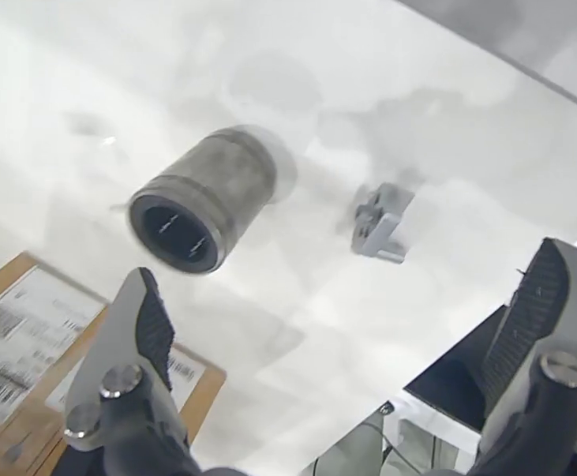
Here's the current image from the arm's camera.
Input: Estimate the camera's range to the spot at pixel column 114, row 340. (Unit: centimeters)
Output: Approx. 10.0 cm
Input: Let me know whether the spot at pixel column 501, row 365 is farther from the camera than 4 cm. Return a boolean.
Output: True
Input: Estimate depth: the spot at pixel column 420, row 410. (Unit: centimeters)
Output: Approx. 73.7 cm
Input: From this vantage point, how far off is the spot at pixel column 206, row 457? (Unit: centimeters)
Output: Approx. 62.3 cm
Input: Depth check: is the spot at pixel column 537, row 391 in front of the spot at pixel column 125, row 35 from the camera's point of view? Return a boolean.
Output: True
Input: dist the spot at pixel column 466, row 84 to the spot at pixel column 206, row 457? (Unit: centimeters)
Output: Approx. 66.7 cm
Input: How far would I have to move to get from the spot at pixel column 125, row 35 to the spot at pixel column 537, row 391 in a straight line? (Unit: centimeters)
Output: Approx. 24.3 cm
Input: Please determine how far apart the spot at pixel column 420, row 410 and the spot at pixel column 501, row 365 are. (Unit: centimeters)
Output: Approx. 76.3 cm
